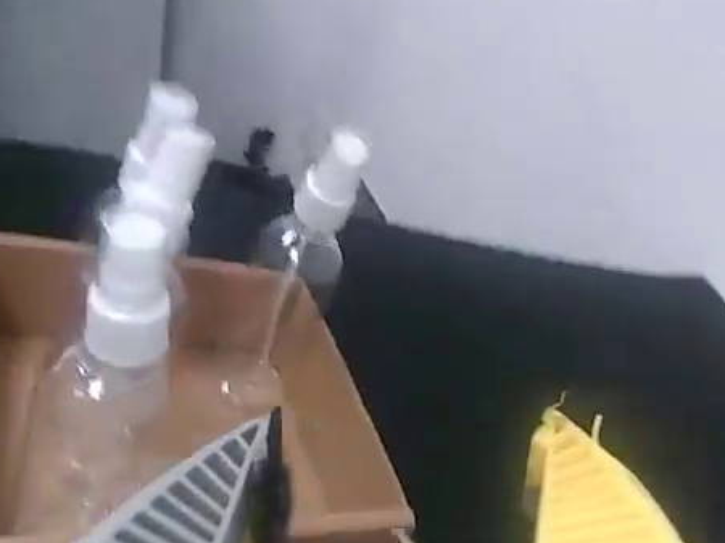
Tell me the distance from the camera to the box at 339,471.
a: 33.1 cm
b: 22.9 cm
a: 33.1 cm
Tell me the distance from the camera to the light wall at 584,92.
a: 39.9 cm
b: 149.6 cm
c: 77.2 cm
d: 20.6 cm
c: 77.2 cm
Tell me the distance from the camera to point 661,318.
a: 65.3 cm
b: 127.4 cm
a: 65.3 cm
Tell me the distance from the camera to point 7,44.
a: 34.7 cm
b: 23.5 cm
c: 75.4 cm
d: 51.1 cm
d: 51.1 cm
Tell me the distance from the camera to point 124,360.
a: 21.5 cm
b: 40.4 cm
a: 21.5 cm
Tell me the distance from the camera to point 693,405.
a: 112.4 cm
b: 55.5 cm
b: 55.5 cm
